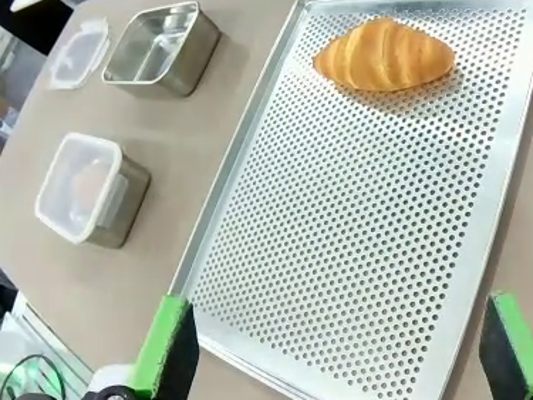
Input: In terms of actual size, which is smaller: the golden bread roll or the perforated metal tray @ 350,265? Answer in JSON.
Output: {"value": "golden bread roll"}
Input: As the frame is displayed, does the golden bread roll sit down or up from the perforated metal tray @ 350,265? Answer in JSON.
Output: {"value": "up"}
